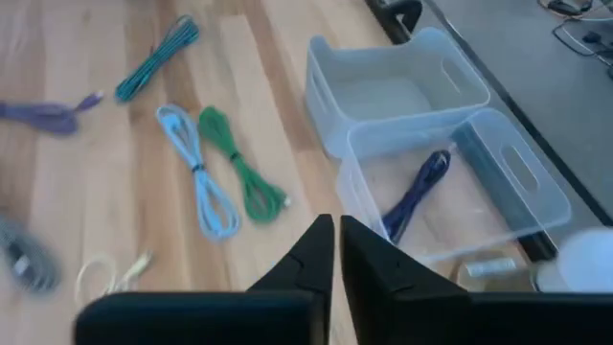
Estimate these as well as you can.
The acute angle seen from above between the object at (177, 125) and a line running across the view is 61 deg.
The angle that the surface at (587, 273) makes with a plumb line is 18 deg.
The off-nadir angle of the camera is 32 deg.
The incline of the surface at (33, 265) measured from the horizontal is 30 deg.
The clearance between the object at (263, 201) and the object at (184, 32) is 7.8 centimeters.
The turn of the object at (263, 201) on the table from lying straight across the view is 52 deg.
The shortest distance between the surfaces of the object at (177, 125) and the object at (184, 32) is 3.5 centimeters.
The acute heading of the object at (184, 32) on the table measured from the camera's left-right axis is 73 deg.
